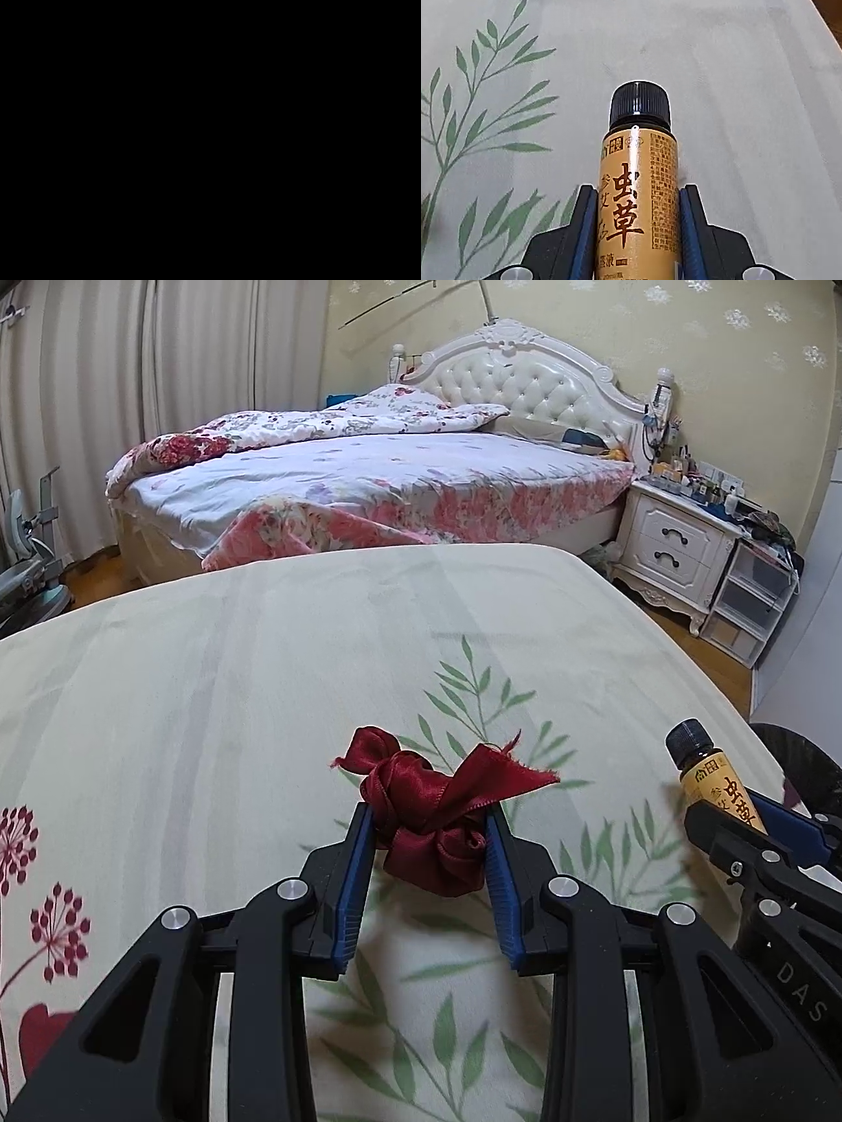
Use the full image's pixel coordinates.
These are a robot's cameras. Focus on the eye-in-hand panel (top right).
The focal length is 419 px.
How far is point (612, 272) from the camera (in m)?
0.095
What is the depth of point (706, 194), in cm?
14.6
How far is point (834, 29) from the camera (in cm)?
117.6
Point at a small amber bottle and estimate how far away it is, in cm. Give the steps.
Position in the image: (638, 208)
Opposite edges: (598, 199), (679, 199)
Span in pixels = 679 - 598 = 81 px
True span ≈ 2.2 cm
Distance = focal length × true span / span in pixels = 419 × 2.2 / 81 = 11.4 cm
